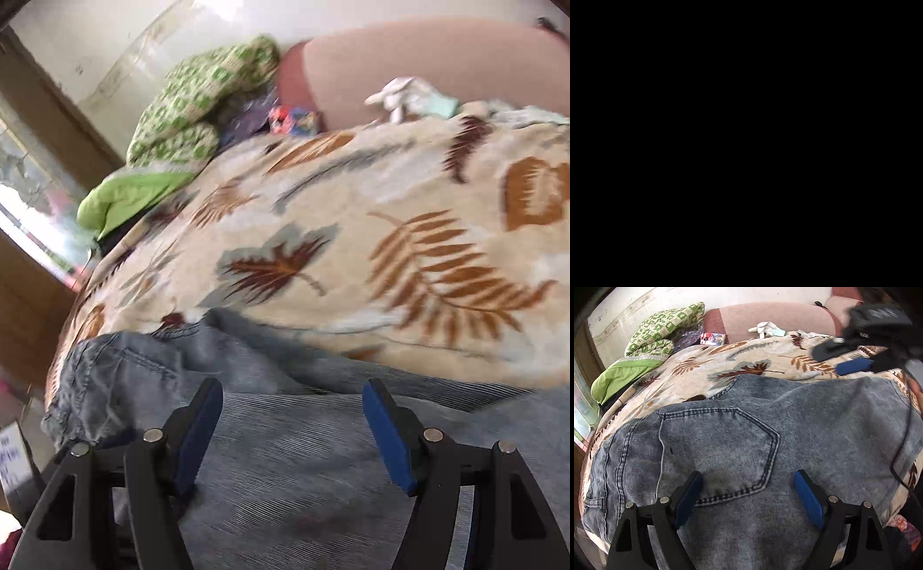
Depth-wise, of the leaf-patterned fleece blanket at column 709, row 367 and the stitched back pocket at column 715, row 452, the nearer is the stitched back pocket.
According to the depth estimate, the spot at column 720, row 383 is 23.9 cm from the camera.
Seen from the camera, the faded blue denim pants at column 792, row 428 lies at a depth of 13.3 cm.
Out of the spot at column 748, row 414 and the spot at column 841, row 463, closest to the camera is the spot at column 841, row 463.
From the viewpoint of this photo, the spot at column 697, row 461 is 11.8 cm away.
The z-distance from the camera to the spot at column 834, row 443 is 11.8 cm.
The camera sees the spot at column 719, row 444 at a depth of 12.8 cm.
